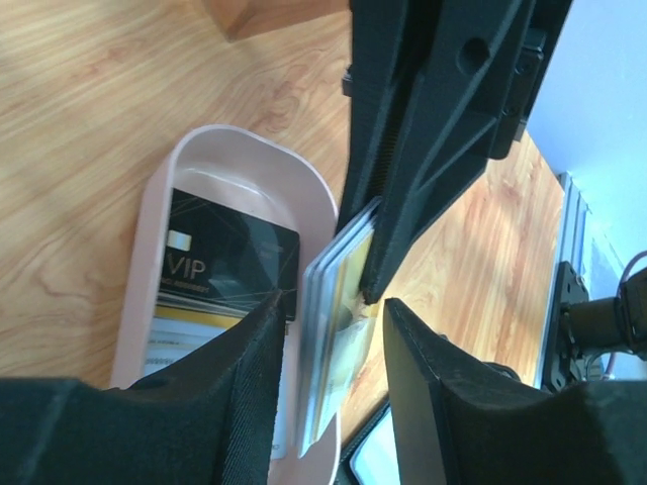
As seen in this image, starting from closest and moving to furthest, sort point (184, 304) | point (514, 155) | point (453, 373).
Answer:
1. point (453, 373)
2. point (184, 304)
3. point (514, 155)

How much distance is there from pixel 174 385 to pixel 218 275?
0.526 feet

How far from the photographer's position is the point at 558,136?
0.689 meters

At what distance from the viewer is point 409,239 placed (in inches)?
6.19

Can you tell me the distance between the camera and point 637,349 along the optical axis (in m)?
0.439

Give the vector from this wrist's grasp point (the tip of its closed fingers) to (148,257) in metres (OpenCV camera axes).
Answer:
(-0.080, -0.014, 0.041)

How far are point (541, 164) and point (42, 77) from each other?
0.627 meters

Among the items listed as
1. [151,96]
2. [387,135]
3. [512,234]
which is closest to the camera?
[387,135]

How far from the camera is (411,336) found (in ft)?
0.335

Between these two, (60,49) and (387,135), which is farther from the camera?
(60,49)

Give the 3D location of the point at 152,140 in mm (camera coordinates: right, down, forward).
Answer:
(-94, -56, 244)

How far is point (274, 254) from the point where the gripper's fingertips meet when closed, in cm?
11.3

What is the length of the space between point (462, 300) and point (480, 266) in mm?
59

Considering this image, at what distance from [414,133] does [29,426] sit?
118 millimetres

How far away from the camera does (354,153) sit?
0.138 meters

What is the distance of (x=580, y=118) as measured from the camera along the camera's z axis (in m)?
0.656

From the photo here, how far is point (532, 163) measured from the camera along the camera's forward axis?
24.20 inches

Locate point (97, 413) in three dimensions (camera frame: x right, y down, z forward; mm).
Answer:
(-21, 16, 40)

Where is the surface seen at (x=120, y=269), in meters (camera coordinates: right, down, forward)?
(-0.098, 0.013, 0.214)

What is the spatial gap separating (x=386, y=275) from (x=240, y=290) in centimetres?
11.0

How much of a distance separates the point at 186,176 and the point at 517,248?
403mm

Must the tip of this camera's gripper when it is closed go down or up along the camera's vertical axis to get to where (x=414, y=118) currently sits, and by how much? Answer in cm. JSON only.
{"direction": "up", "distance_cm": 5.6}

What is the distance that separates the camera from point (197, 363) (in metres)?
0.086

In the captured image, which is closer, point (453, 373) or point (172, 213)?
point (453, 373)

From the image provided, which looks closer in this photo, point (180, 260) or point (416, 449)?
point (416, 449)

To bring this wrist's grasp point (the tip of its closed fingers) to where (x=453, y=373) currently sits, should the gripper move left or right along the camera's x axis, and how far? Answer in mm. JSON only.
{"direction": "right", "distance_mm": 20}

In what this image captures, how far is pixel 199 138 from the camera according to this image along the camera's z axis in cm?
21.8
